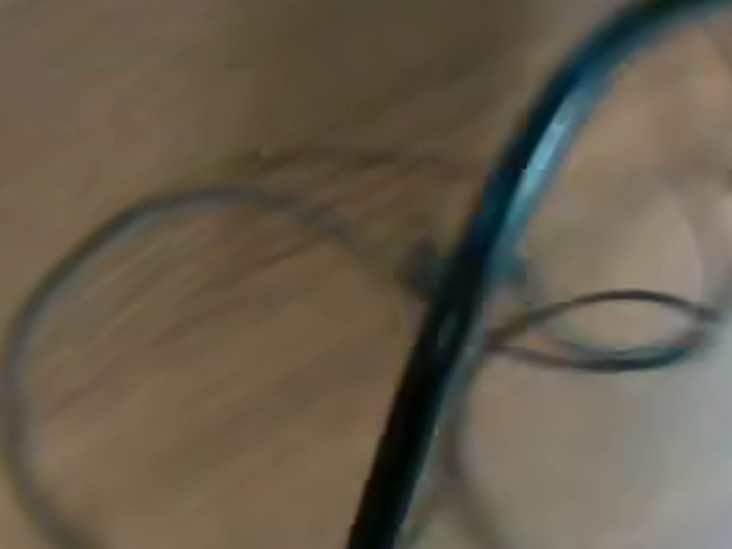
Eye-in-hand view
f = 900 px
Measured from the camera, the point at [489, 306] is 38 centimetres away.
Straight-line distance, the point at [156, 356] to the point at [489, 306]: 14 centimetres.
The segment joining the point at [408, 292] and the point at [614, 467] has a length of 11 centimetres.
